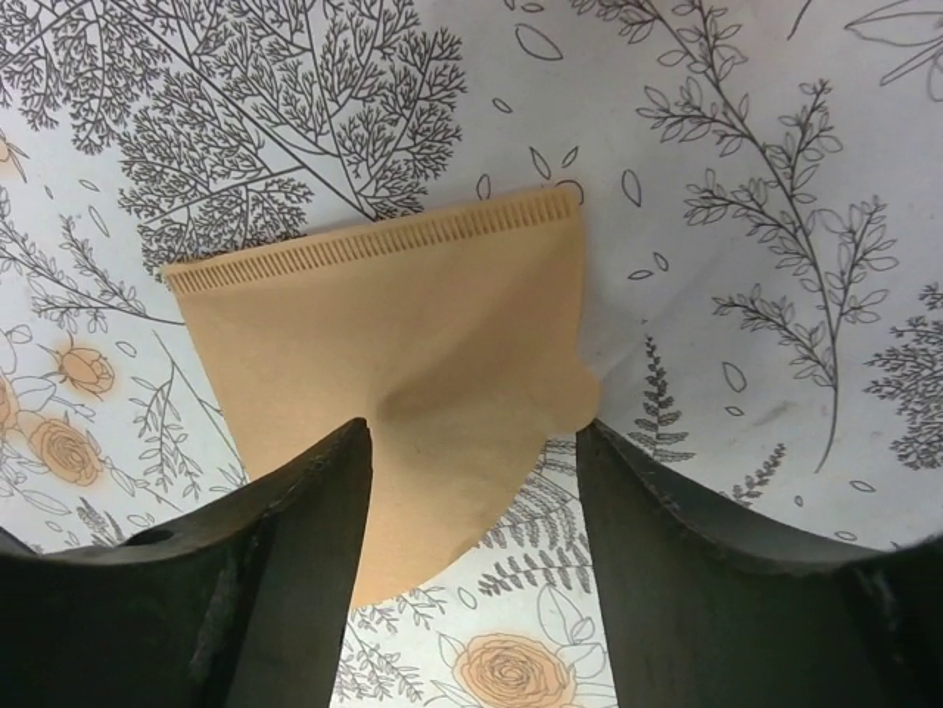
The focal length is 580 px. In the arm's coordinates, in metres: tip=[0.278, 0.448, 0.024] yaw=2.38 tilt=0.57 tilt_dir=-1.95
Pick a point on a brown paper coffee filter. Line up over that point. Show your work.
Brown paper coffee filter: at (430, 325)
Where the gripper would land: (477, 422)
Offset right in the picture ~ -0.011 m
Offset up in the picture ~ 0.026 m
Picture right, in the arm's axes = (cos(yaw), sin(yaw)) = (cos(2.38), sin(2.38)) = (-0.724, 0.690)
Picture up, in the arm's axes = (-sin(yaw), cos(yaw)) = (-0.690, -0.724)
Move = offset right * picture right + offset up * picture up = -0.011 * (-0.724, 0.690) + 0.026 * (-0.690, -0.724) = (-0.010, -0.026) m
Goal = tip + move = (0.278, 0.448) + (-0.010, -0.026) = (0.268, 0.422) m
Distance to move = sqrt((-0.010)**2 + (-0.026)**2) = 0.028 m
Lined up before the move (within 0.02 m)? 0.028 >= 0.02, so no
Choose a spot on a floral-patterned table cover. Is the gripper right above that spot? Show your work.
Floral-patterned table cover: at (747, 146)
Where the gripper would land: (477, 422)
Offset right in the picture ~ 0.059 m
Offset up in the picture ~ 0.069 m
Picture right, in the arm's axes = (cos(yaw), sin(yaw)) = (cos(2.38), sin(2.38)) = (-0.724, 0.690)
Picture up, in the arm's axes = (-sin(yaw), cos(yaw)) = (-0.690, -0.724)
Move = offset right * picture right + offset up * picture up = 0.059 * (-0.724, 0.690) + 0.069 * (-0.690, -0.724) = (-0.090, -0.009) m
Goal = tip + move = (0.278, 0.448) + (-0.090, -0.009) = (0.188, 0.439) m
Distance to move = sqrt((-0.090)**2 + (-0.009)**2) = 0.090 m
Lined up (within 0.02 m)? 0.090 >= 0.02, so no
